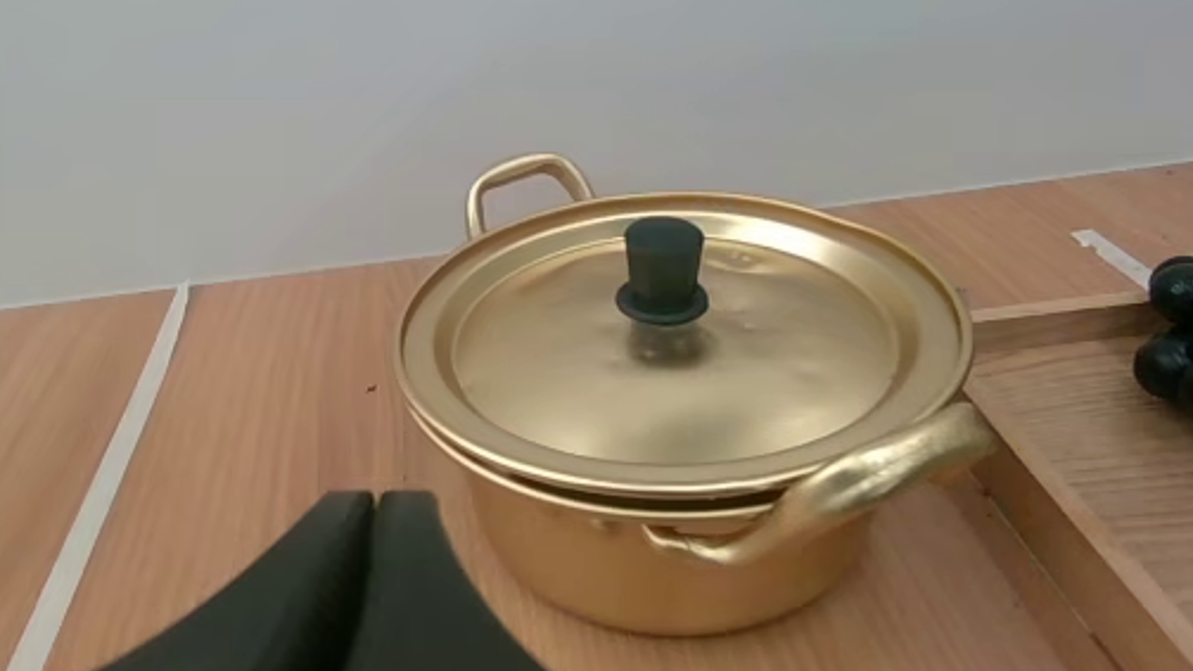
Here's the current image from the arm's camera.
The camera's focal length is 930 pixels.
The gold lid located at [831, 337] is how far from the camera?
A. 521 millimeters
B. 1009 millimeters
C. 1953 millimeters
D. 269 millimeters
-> D
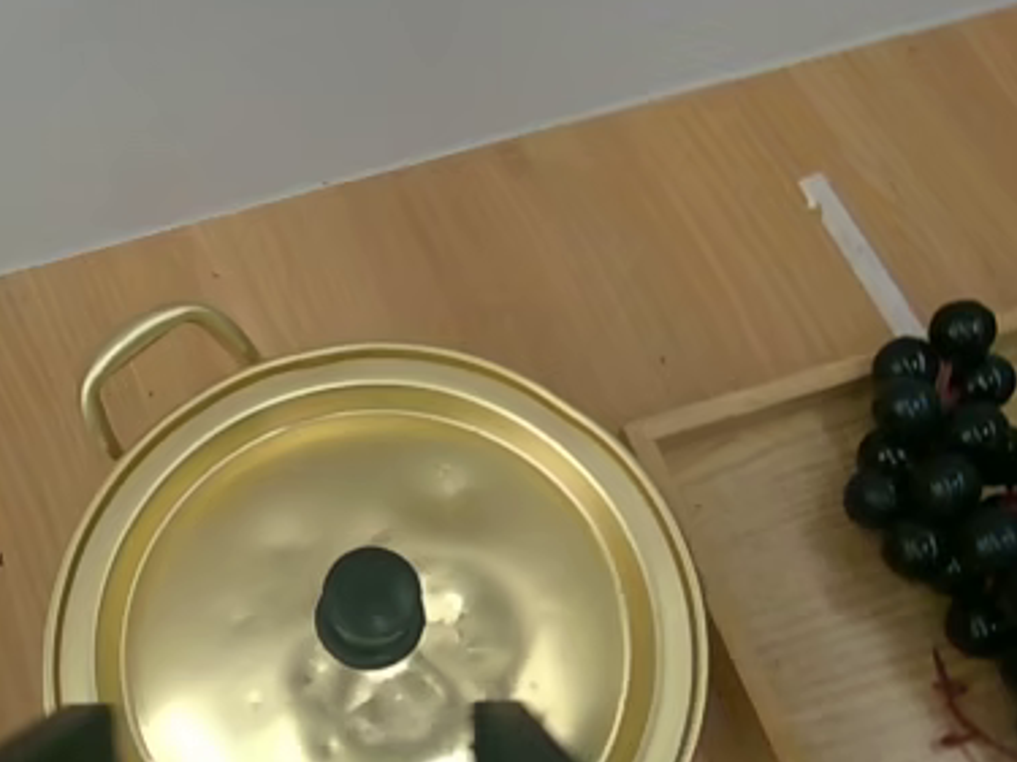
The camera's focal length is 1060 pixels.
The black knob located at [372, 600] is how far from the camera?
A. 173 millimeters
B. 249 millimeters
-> B
